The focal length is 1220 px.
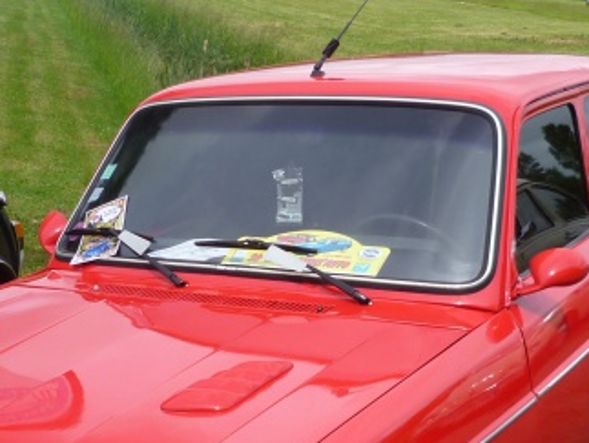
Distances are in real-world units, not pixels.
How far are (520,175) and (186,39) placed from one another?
14.7 m

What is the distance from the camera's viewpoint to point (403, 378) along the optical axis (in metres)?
3.22

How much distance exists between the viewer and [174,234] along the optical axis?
167 inches

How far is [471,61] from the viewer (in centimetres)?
508

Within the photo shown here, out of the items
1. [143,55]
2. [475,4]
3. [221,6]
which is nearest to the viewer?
[143,55]

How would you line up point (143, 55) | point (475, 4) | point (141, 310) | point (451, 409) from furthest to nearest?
point (475, 4) > point (143, 55) > point (141, 310) > point (451, 409)

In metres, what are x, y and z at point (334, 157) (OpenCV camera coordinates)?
(0.14, -0.21, 4.10)

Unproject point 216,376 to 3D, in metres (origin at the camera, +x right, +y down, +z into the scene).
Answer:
(-0.21, 0.42, 3.28)

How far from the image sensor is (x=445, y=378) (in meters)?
3.27

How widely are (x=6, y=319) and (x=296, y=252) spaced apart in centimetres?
96

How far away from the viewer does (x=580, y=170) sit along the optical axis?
185 inches

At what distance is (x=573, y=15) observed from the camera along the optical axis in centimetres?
5761

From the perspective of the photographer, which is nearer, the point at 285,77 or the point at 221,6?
the point at 285,77

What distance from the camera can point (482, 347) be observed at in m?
3.50

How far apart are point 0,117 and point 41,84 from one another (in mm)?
4034

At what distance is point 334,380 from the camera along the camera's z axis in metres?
3.21

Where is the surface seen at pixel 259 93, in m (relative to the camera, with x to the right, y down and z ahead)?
(-0.12, -0.45, 4.39)

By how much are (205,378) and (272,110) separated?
133 centimetres

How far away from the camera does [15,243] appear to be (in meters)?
6.86

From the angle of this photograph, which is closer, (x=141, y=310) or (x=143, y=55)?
(x=141, y=310)

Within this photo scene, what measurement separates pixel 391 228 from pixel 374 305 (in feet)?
1.02

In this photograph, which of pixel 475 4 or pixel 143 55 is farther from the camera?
pixel 475 4

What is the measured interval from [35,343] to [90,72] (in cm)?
1981
